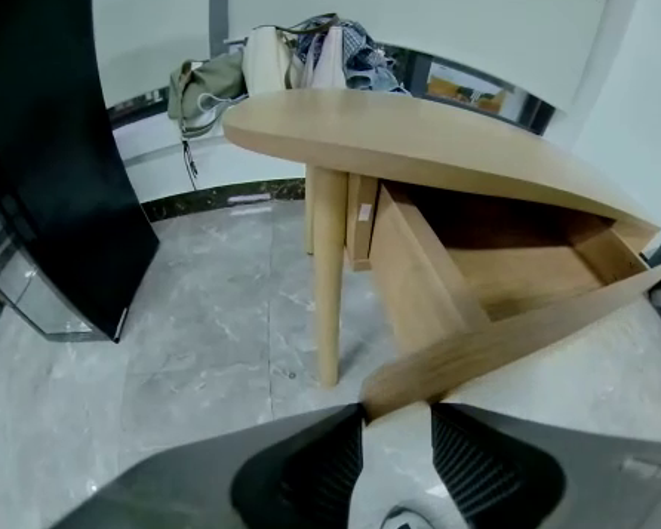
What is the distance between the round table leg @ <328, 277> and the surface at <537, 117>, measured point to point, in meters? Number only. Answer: 1.689
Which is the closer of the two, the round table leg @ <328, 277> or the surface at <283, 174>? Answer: round table leg @ <328, 277>
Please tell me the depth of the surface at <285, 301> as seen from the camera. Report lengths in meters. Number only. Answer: 0.604
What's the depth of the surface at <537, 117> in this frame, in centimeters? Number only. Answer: 89.5
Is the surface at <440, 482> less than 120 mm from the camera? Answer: No.
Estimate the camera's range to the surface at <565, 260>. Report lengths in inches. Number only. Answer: 8.1
